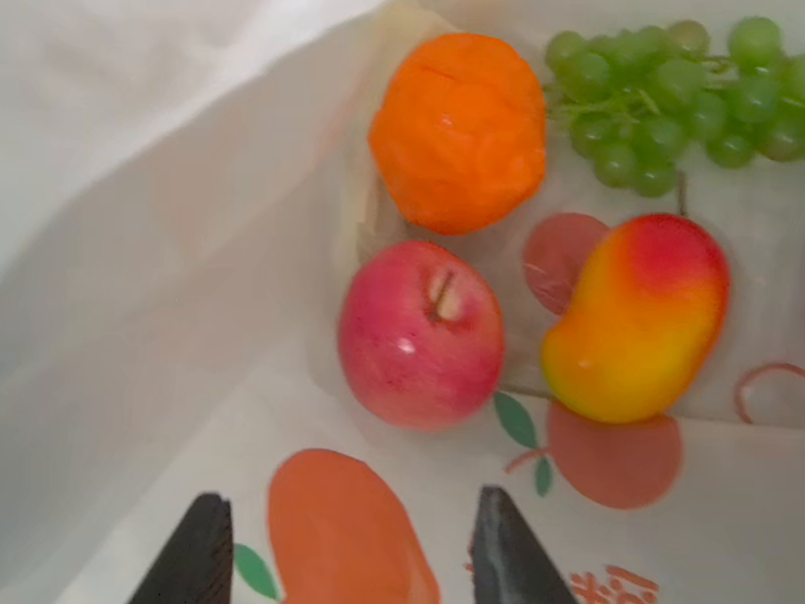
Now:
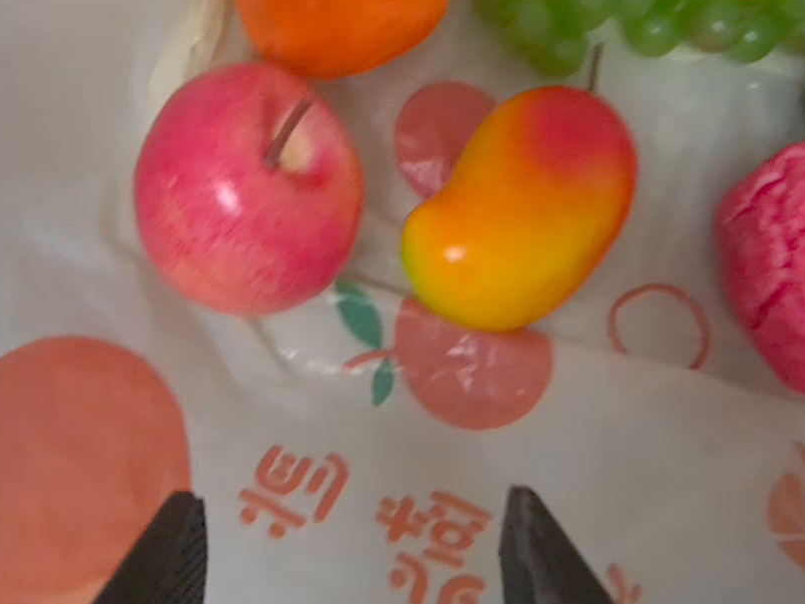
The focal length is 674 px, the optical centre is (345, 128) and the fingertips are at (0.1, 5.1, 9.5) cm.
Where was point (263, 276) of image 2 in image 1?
[441, 401]
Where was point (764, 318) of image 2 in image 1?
out of view
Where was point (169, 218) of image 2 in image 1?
[369, 368]
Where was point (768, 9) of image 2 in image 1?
out of view
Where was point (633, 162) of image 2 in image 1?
[725, 268]
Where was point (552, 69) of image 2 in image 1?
[648, 191]
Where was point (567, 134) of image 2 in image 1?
[660, 259]
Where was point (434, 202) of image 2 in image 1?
[561, 324]
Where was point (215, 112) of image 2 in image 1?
[388, 288]
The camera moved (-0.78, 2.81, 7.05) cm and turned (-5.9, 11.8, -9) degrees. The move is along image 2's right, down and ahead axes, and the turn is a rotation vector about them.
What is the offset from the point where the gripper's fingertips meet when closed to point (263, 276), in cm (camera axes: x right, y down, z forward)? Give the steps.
In image 1: (441, 401)
Lens distortion: small, but non-square pixels can throw off triangulation
Depth ≈ 16.2 cm
Right of the camera ≈ -2.0 cm
Down from the camera ≈ 3.3 cm
Offset = (right, down, depth) - fingertips = (-2.0, 3.3, 16.2) - (0.1, 5.1, 9.5) = (-2.1, -1.8, 6.7) cm
Between the fingers? no
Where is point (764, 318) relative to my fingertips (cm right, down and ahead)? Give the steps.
In image 1: out of view, so can't triangulate
Depth ≈ 18.6 cm
Right of the camera ≈ 11.6 cm
Down from the camera ≈ 4.9 cm
Offset = (right, down, depth) - fingertips = (11.6, 4.9, 18.6) - (0.1, 5.1, 9.5) = (11.5, -0.2, 9.1) cm
Between the fingers? no
